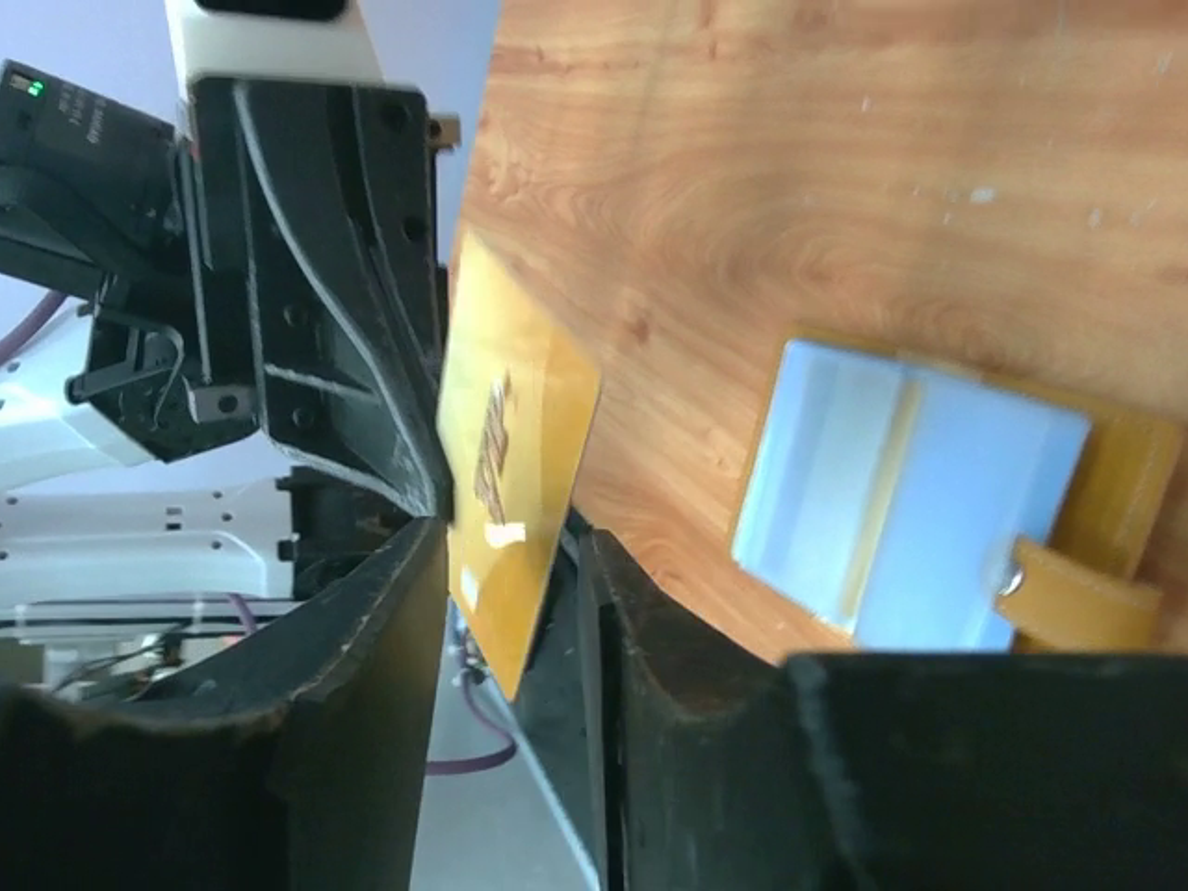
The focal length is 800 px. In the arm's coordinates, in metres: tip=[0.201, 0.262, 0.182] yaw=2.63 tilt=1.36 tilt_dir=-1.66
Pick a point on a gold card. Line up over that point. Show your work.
Gold card: at (515, 464)
Going straight down, the gripper lands at: (994, 559)
Offset right in the image ≈ 0.000 m
Offset up in the image ≈ 0.014 m
Image right, in the arm's axes = (cos(yaw), sin(yaw)) = (cos(2.63), sin(2.63)) = (-0.872, 0.490)
Image up, in the arm's axes = (-sin(yaw), cos(yaw)) = (-0.490, -0.872)
Move = offset right × image right + offset up × image up = 0.000 × (-0.872, 0.490) + 0.014 × (-0.490, -0.872) = (-0.007, -0.012) m
Target = tip + move = (0.201, 0.262) + (-0.007, -0.012) = (0.194, 0.250) m
Distance to move = √((-0.007)² + (-0.012)²) = 0.014 m
Lined up already (within 0.02 m)? 0.014 < 0.02, so yes
